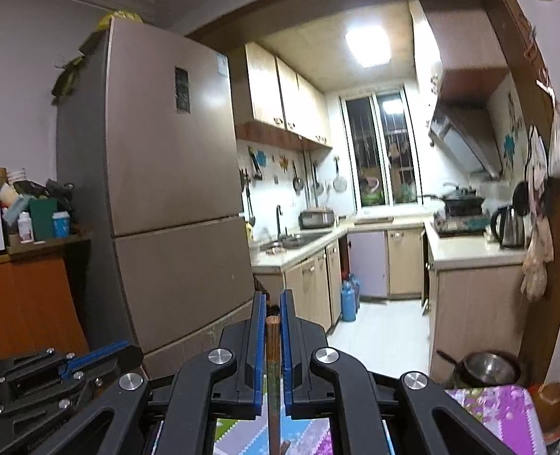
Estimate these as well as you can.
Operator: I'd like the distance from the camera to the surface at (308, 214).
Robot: I'd say 302 cm.
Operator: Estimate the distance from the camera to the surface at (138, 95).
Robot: Depth: 73 cm.
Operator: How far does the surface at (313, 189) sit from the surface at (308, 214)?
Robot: About 45 cm.
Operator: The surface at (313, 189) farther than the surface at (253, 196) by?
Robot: Roughly 98 cm farther from the camera.
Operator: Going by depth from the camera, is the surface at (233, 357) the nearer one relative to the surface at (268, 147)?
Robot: Yes
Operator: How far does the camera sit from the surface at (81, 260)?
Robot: Approximately 87 cm.
